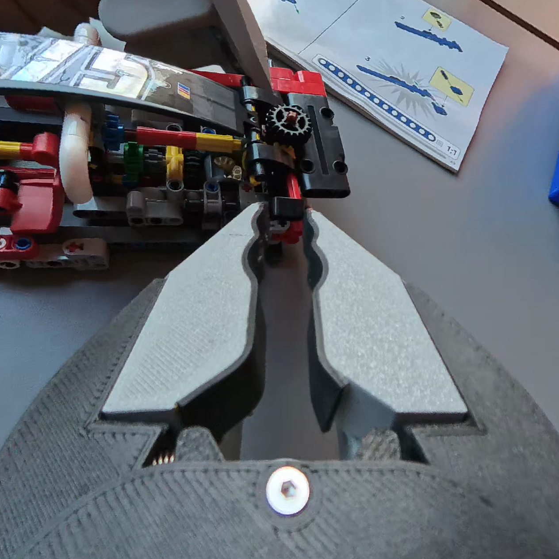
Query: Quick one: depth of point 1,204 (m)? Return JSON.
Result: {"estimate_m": 0.124}
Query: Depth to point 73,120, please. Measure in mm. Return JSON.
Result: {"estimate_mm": 110}
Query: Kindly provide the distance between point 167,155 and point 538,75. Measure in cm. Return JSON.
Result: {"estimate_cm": 39.2}
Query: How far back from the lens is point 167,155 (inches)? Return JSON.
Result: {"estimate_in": 5.9}
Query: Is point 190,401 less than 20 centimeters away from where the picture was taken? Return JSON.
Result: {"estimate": true}
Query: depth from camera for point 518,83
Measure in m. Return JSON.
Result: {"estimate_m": 0.318}
